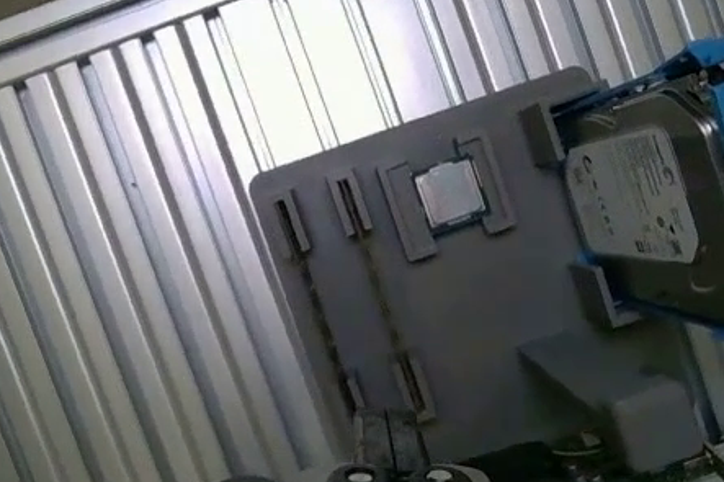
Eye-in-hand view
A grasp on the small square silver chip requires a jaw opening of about 33 millimetres.
